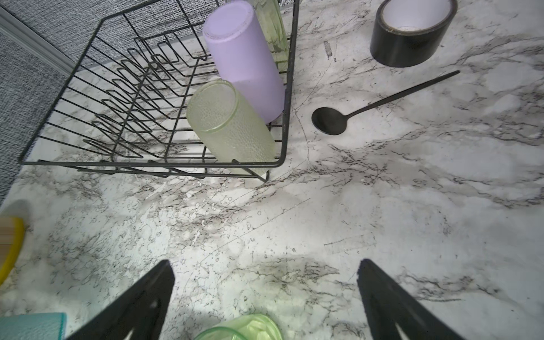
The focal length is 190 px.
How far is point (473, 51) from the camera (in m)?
0.266
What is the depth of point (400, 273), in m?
0.203
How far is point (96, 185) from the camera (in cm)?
40.8
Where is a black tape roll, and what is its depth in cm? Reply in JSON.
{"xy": [403, 47], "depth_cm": 26.7}
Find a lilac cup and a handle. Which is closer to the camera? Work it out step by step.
Lilac cup: pixel (235, 39), depth ~ 19.3 cm
Handle: pixel (397, 96), depth ~ 27.0 cm
Compare the depths: 19.3 < 27.0
Answer: lilac cup
